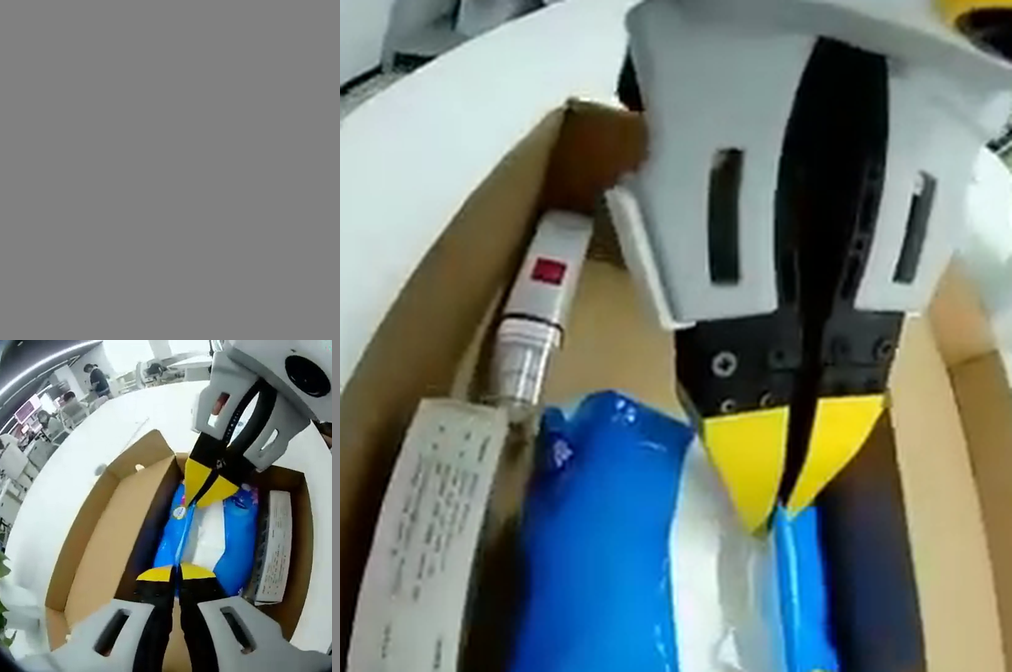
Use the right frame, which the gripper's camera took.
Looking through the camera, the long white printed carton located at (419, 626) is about 10 cm away.
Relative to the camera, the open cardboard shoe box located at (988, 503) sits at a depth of 25 cm.
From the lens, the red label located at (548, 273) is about 23 cm away.
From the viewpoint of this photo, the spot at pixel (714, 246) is 10 cm away.
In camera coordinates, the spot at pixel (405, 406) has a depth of 15 cm.
